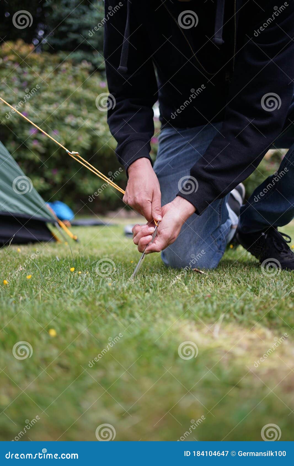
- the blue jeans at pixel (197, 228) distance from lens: 39.4 inches
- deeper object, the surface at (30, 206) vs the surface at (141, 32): the surface at (30, 206)
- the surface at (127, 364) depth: 23.2 inches
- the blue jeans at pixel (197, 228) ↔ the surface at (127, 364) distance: 18.2 inches
